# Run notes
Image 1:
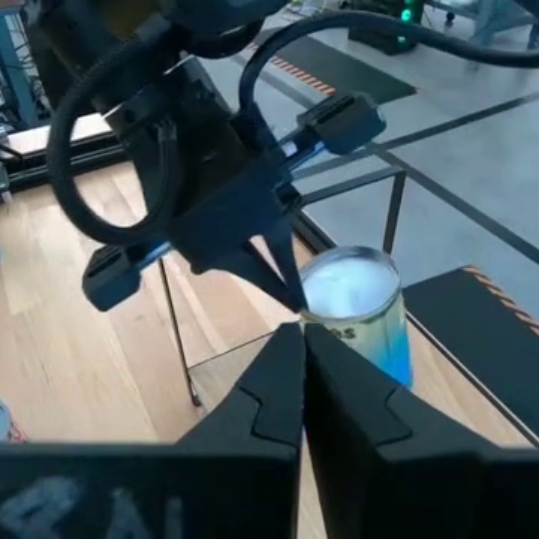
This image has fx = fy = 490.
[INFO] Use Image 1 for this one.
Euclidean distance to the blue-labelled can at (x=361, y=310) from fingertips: 196 millimeters
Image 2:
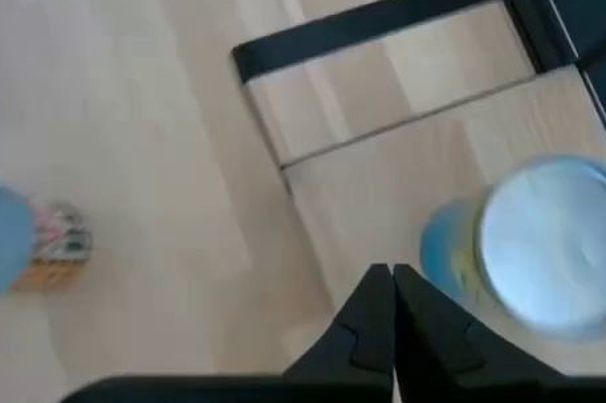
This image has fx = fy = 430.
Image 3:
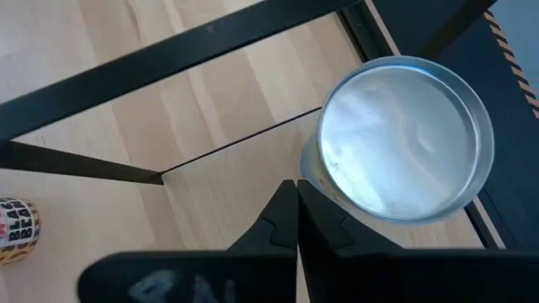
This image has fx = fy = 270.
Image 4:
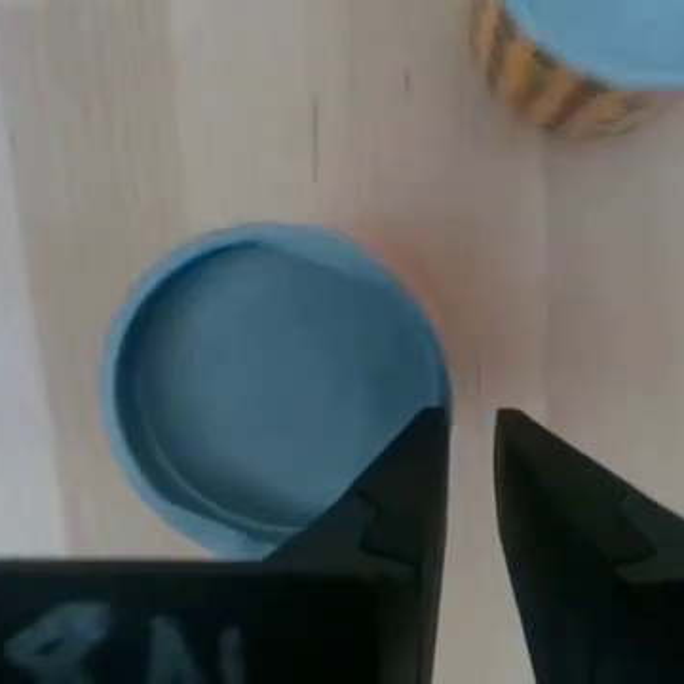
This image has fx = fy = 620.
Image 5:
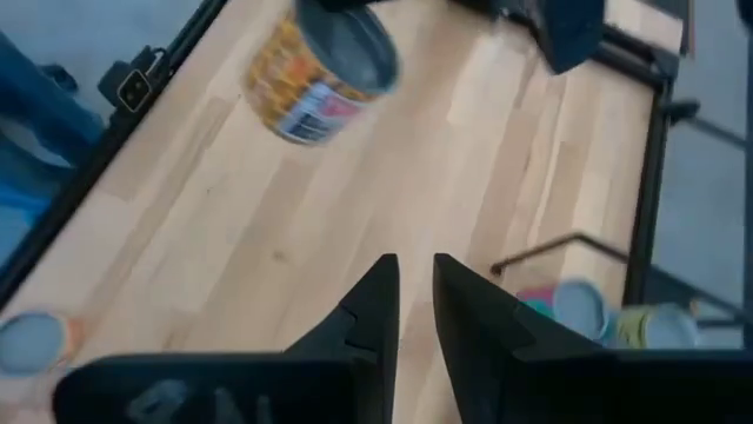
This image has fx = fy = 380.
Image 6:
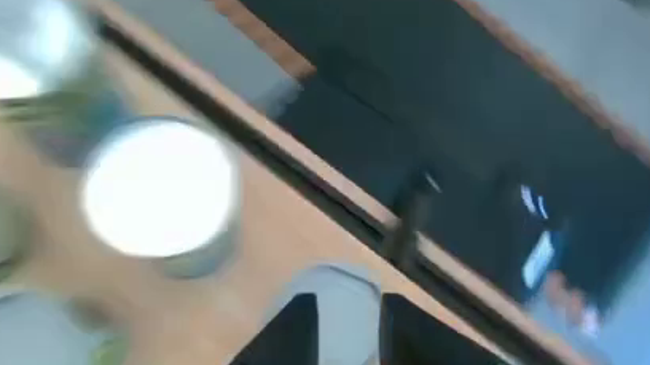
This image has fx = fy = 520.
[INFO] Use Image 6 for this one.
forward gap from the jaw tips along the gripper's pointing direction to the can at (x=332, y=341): 137 millimeters
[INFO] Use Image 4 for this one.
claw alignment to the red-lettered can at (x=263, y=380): left 40 millimeters, up 5 millimeters
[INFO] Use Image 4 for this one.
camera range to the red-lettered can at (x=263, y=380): 122 millimeters
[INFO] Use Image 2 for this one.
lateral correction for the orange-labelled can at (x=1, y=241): left
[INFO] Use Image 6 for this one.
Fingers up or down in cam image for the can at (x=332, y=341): down
